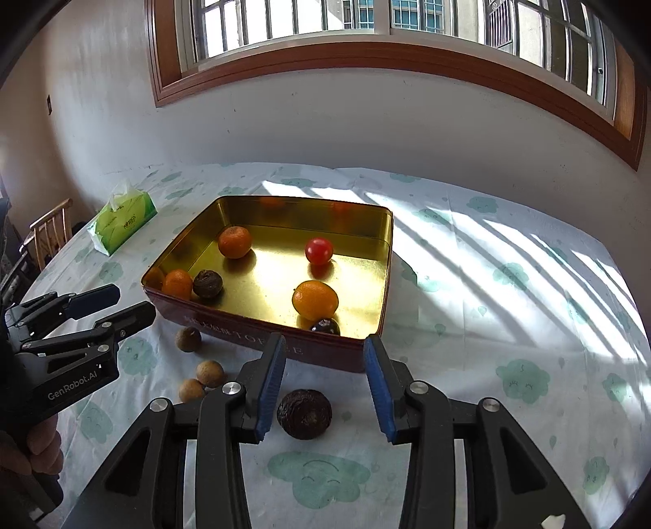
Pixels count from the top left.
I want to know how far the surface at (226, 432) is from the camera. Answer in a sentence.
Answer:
In this image, the depth of the surface at (226, 432) is roughly 5.5 centimeters.
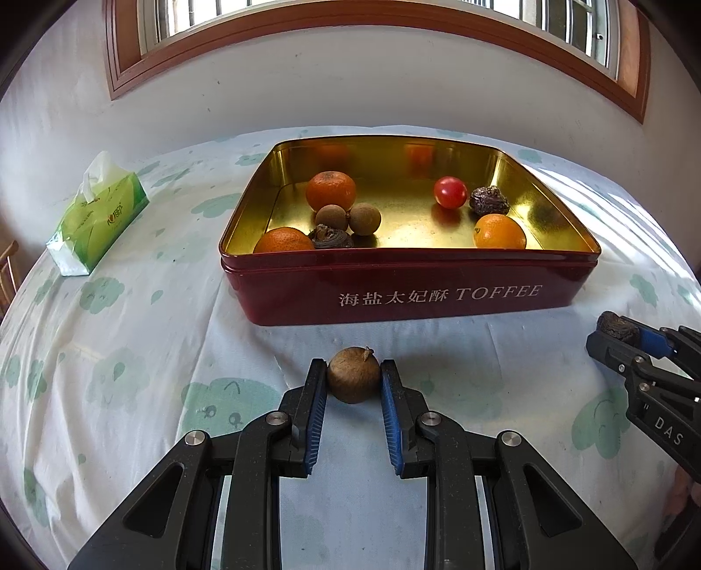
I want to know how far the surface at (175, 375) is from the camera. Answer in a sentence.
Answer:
In this image, the depth of the surface at (175, 375) is roughly 12.6 centimeters.
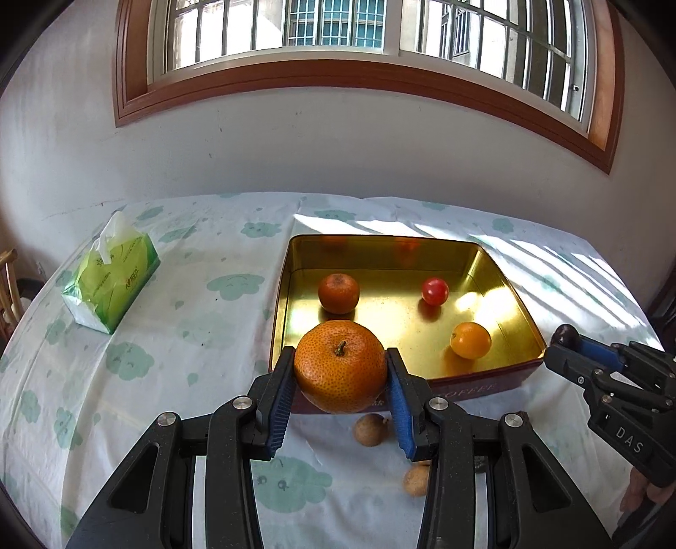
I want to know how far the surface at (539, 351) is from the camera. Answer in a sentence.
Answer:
In this image, the depth of the surface at (539, 351) is roughly 18.1 centimeters.
